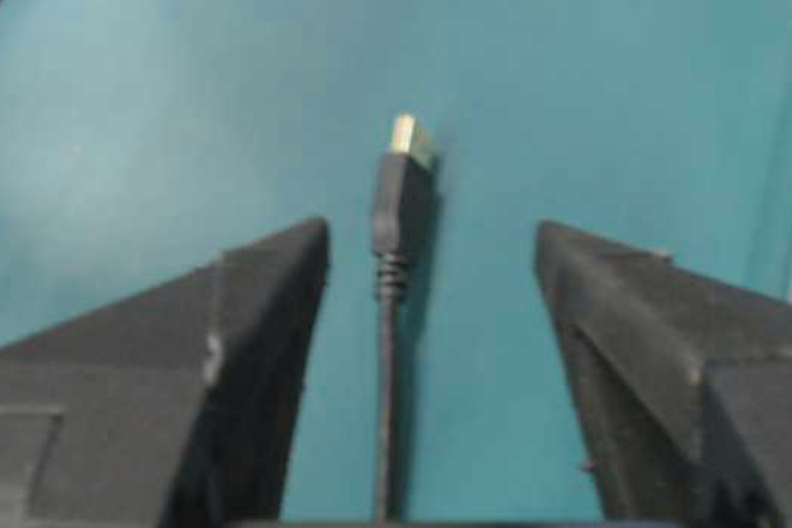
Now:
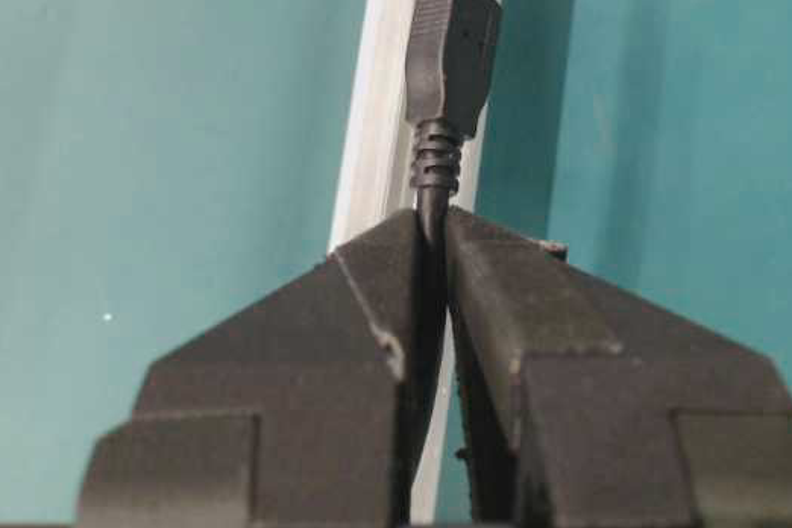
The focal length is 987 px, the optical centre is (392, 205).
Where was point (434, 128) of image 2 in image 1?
moved
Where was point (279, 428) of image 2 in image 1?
on the gripper
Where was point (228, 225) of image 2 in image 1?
out of view
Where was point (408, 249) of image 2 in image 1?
on the gripper
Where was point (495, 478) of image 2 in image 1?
on the gripper
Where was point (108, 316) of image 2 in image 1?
out of view
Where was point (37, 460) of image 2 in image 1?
out of view
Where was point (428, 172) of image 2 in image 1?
moved
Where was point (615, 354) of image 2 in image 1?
on the gripper
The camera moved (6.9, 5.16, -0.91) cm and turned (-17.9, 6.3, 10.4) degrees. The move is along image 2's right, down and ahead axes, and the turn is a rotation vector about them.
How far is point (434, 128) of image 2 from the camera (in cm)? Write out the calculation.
Same point in image 1: it moved, so can't triangulate
Depth ≈ 13.7 cm
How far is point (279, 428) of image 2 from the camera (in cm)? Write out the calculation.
Same point in image 1: it moves with the camera, so can't triangulate
Depth ≈ 7.9 cm
